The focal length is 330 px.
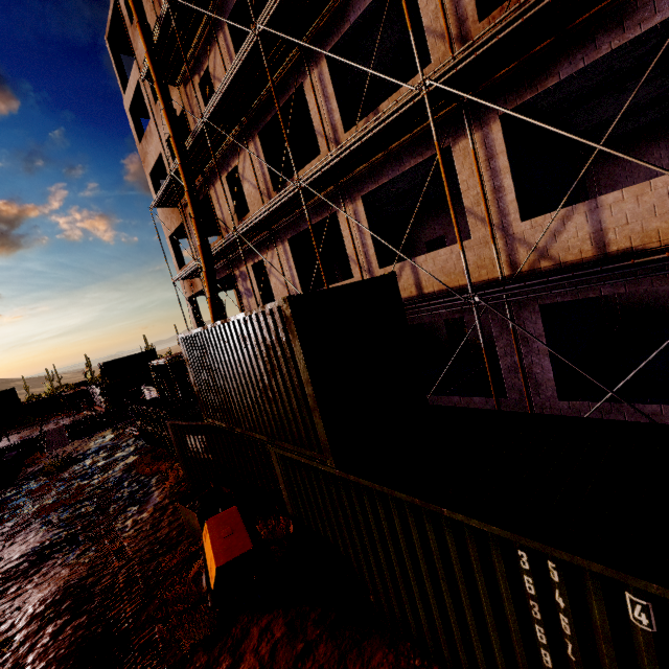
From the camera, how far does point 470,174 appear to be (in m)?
7.54

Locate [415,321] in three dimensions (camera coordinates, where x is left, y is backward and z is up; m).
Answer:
(-2.33, -9.64, 0.38)

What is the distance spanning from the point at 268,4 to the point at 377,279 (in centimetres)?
785

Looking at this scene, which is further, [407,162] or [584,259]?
[407,162]

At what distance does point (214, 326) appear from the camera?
716 cm

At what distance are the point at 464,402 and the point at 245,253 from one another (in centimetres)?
1133

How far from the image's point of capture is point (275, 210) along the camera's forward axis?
1101 cm

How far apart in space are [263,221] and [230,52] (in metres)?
6.60

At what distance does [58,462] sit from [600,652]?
2607 centimetres

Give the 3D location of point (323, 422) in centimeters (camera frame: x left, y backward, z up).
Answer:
(16, -490, -129)

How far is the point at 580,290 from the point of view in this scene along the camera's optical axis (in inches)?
261

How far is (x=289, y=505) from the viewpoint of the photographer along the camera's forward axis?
21.6 feet

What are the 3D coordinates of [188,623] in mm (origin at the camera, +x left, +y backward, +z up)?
(2689, -6168, -5330)

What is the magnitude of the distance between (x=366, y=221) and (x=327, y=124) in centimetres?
314

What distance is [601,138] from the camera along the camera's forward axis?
12633mm

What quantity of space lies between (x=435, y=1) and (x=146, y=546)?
14.6 meters

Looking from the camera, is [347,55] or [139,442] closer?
[347,55]

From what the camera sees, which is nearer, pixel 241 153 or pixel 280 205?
pixel 280 205

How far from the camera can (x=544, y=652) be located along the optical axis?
9.98 feet

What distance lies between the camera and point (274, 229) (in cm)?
1330

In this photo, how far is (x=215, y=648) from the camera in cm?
559

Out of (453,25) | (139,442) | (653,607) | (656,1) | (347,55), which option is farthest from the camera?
(139,442)

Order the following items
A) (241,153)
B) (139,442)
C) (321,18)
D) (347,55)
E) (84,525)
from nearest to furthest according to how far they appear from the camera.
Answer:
1. (321,18)
2. (347,55)
3. (84,525)
4. (241,153)
5. (139,442)
